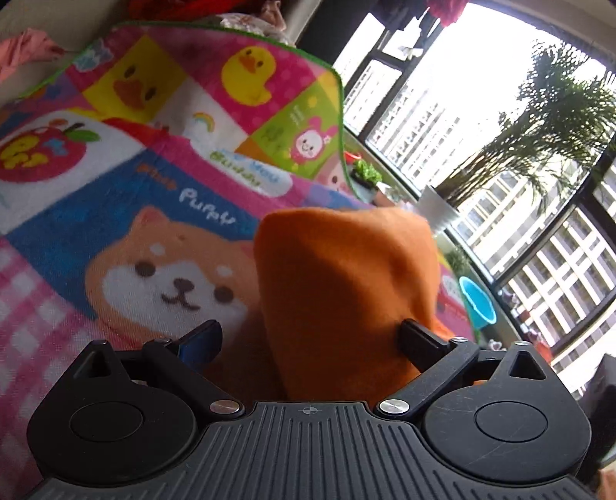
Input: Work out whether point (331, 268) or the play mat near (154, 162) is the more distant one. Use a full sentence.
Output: In this photo, of point (331, 268) and the play mat near (154, 162), the more distant one is the play mat near (154, 162).
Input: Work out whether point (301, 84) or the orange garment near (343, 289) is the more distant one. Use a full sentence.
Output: In this photo, of point (301, 84) and the orange garment near (343, 289), the more distant one is point (301, 84).
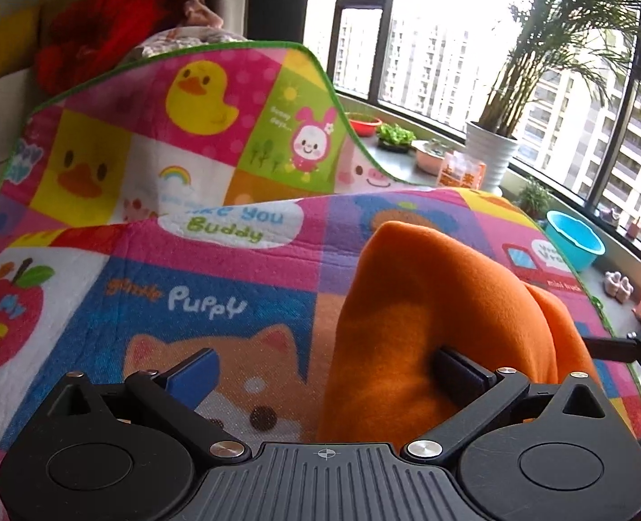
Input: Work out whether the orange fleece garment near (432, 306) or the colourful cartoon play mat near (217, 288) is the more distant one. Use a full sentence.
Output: In this photo, of the orange fleece garment near (432, 306) and the colourful cartoon play mat near (217, 288), the more distant one is the colourful cartoon play mat.
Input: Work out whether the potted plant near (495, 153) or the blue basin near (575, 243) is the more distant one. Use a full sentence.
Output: In this photo, of the potted plant near (495, 153) and the blue basin near (575, 243), the more distant one is the potted plant.
